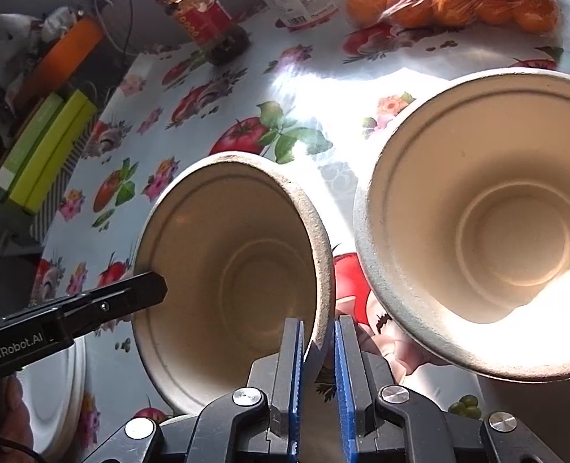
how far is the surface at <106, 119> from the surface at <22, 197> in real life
8.9 in
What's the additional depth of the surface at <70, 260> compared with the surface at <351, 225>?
8.5 in
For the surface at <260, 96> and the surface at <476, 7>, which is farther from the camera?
the surface at <260, 96>
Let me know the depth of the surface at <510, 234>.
5.3 in
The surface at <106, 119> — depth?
21.2 in
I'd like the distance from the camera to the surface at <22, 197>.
20.7 in
